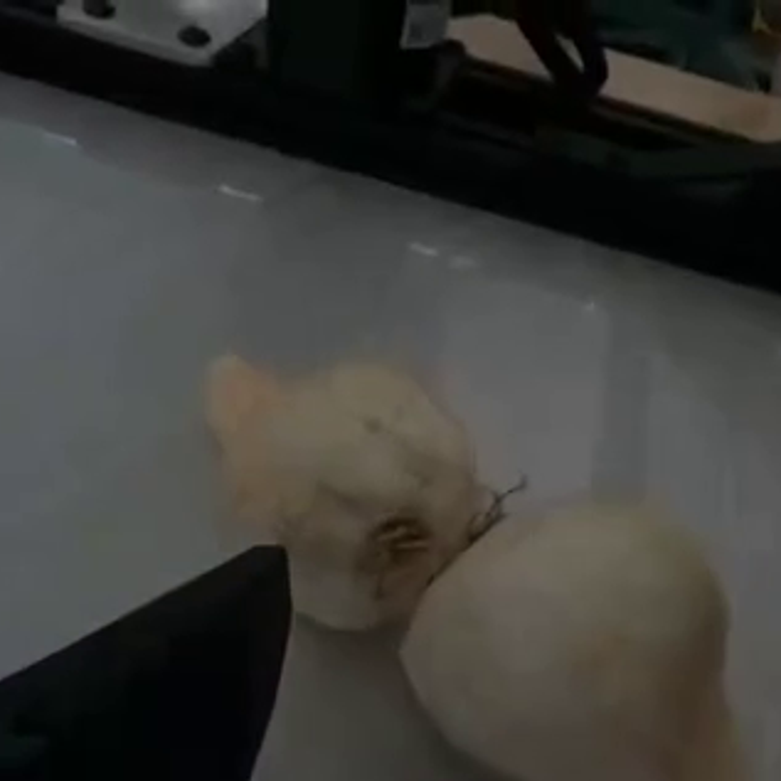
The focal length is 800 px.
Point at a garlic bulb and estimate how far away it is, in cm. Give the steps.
Position in the image: (562, 649)
Endpoints: (449, 736), (721, 685)
Size in the image = sqrt((721 - 449)^2 + (736 - 685)^2) = 277 px
Actual size ≈ 4.0 cm
Depth = focal length * actual size / size in the image = 800 * 4.0 / 277 = 11.6 cm
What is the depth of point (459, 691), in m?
0.111
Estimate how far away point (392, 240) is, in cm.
22.1
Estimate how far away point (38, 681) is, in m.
0.067
